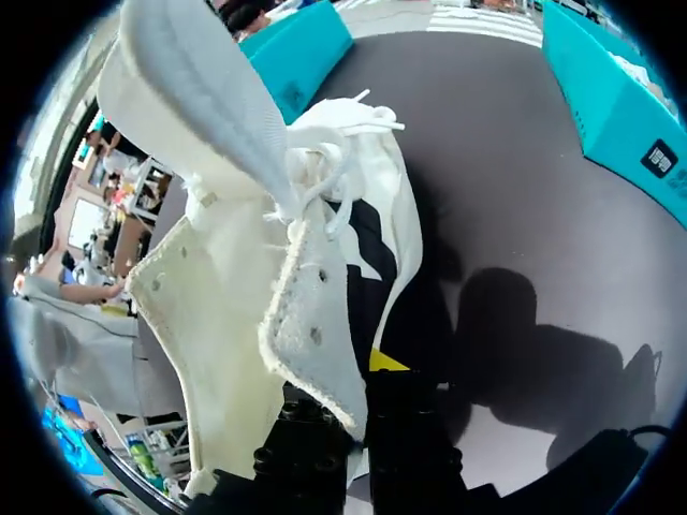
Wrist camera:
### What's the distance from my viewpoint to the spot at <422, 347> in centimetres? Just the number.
18.0

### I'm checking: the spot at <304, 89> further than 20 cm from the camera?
yes

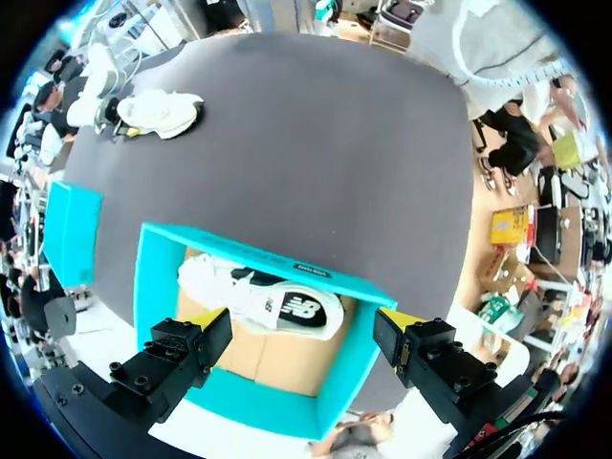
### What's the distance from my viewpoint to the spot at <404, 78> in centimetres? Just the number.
37.1

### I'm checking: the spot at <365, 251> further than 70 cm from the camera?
no

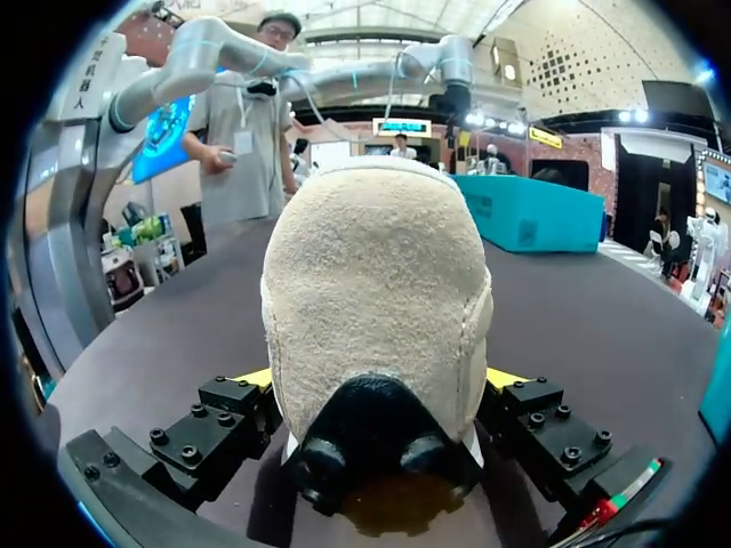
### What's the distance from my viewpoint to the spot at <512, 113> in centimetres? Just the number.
404.4

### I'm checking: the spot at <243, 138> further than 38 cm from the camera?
yes

